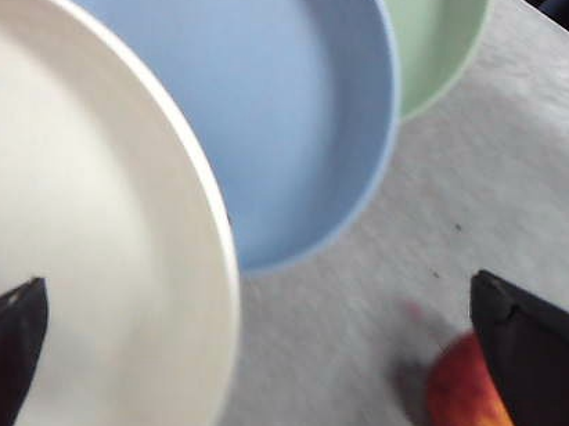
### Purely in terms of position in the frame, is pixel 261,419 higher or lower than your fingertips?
Lower

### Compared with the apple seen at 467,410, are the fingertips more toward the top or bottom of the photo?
Top

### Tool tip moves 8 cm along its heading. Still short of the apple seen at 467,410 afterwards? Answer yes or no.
Yes

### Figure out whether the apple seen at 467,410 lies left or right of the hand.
Right

